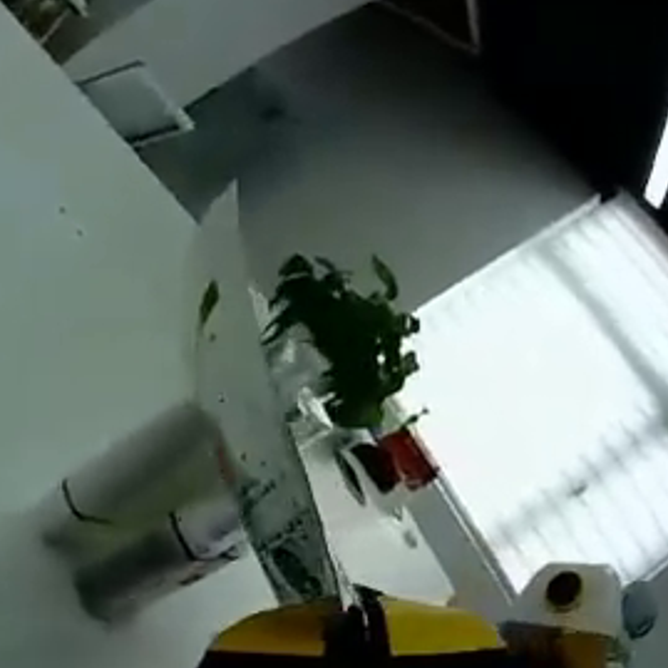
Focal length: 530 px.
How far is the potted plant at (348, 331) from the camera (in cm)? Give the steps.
Physical size ≈ 36.0 cm
Edge pixels: (288, 260), (399, 390)
Size in the image = √((399 − 288)² + (390 − 260)²) = 171 px
Depth = focal length × physical size / size in the image = 530 × 36.0 / 171 = 111.6 cm
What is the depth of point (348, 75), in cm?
325.8
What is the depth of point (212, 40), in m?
2.467
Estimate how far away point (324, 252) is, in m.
2.881
